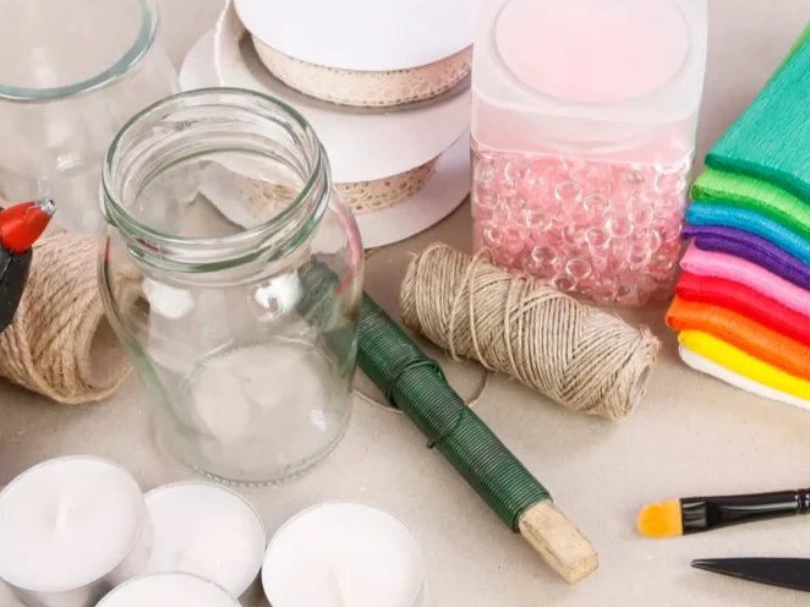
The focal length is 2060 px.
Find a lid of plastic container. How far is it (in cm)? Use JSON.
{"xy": [592, 40], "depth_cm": 49.5}
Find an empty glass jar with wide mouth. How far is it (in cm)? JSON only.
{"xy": [234, 280], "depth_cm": 46.8}
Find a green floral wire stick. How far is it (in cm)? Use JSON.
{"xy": [469, 443], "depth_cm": 48.6}
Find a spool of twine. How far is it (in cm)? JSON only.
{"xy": [529, 332], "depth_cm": 49.5}
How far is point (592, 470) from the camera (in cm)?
49.9
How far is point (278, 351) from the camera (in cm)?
51.2
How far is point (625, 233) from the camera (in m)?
0.508
